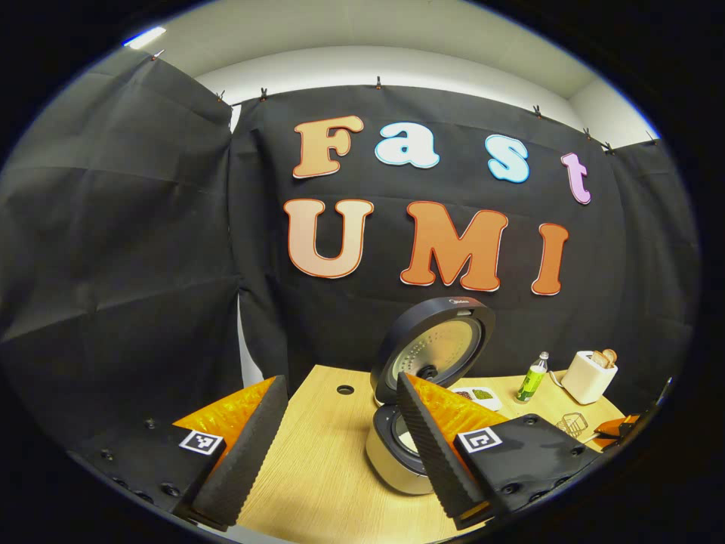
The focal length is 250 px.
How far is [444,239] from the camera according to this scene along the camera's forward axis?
0.78 meters

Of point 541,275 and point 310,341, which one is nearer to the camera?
point 541,275

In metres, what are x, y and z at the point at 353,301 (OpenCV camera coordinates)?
(-0.031, 0.125, 0.881)

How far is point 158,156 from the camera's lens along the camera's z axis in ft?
1.53

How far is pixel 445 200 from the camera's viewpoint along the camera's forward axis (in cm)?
76.9

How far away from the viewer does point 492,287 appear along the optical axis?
30.70 inches

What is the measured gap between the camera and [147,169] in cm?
43.4

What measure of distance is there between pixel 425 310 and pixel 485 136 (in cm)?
87.6

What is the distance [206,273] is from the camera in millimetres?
756

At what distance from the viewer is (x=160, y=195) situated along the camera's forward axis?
510 mm

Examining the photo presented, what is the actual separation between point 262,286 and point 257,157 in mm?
667

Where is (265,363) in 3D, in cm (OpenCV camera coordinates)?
(-46.1, 50.4, 102.3)

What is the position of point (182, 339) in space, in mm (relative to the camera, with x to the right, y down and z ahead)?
(-585, 254, 600)

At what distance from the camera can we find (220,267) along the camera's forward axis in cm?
84.6

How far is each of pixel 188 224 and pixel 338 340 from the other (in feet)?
2.50

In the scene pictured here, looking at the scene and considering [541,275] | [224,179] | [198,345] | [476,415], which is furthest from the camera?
[224,179]

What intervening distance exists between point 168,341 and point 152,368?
0.382ft

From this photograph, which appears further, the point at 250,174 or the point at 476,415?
the point at 250,174

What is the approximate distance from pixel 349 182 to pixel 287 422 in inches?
35.19

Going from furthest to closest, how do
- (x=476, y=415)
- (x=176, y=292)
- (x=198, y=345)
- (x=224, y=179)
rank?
1. (x=224, y=179)
2. (x=198, y=345)
3. (x=176, y=292)
4. (x=476, y=415)

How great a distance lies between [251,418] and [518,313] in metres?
0.96

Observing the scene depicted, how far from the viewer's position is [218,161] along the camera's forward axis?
2.605 ft

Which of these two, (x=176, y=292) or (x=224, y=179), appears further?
(x=224, y=179)
